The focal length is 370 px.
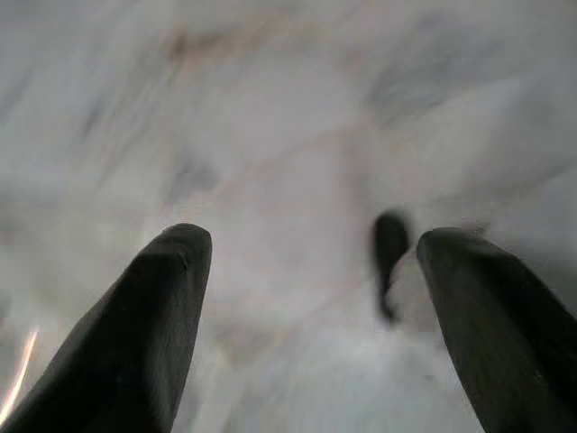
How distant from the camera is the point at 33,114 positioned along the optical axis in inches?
31.53

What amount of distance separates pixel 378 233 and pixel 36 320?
0.74 meters

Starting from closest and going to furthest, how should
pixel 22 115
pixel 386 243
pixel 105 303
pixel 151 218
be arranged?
pixel 105 303 < pixel 386 243 < pixel 151 218 < pixel 22 115

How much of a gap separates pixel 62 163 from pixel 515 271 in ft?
2.94

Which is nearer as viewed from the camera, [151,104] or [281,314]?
[281,314]

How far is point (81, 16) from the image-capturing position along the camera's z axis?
2.603 ft

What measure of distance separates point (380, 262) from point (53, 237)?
2.235ft

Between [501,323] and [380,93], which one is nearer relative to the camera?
[501,323]

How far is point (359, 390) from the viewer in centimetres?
60.5

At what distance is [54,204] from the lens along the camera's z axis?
0.79m

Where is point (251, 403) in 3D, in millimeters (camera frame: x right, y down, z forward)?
(-69, 322, 634)

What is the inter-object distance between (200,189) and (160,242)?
1.913ft

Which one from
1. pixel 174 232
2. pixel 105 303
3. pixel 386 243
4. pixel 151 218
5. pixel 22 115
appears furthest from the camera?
pixel 22 115

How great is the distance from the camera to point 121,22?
776 millimetres

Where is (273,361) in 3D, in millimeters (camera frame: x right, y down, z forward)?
(-30, 245, 625)

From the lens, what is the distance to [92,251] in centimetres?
76.5

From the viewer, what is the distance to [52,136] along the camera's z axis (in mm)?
791

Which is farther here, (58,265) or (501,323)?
(58,265)

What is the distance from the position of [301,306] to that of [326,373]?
0.387 feet

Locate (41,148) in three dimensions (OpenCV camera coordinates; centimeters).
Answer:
(-54.0, -14.9, 79.5)

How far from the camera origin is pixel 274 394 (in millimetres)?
627

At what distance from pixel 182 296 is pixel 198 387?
0.66 metres

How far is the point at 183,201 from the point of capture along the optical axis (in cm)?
66.1
